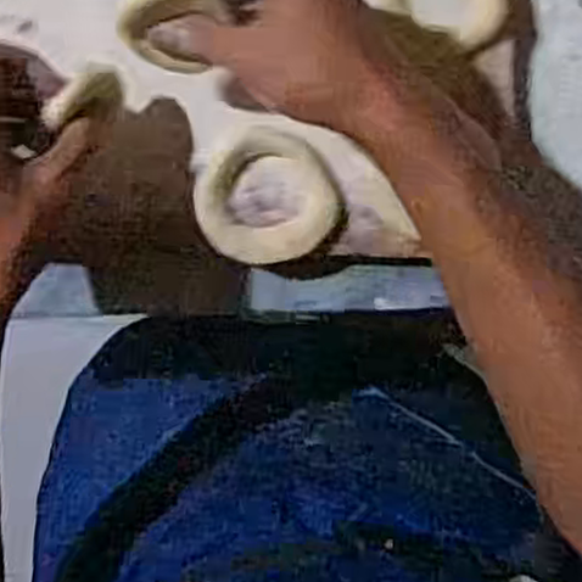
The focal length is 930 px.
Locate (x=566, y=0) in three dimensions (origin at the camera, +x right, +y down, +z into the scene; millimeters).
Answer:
(164, -172, 540)

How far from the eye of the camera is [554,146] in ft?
1.80

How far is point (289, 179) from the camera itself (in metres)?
0.52

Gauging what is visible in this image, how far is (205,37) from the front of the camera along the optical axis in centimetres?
44.4

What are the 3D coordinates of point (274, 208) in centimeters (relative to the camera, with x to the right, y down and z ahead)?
(-0.9, -4.7, 52.0)

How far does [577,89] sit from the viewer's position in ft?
1.78

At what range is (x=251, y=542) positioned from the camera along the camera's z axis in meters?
0.50

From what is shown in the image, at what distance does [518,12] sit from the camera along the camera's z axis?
53.0 centimetres

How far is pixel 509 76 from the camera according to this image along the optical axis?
52.2 cm

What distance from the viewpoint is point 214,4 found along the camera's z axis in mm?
434

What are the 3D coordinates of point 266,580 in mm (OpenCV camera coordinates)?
(-13, 143, 480)

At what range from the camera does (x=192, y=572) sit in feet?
1.59
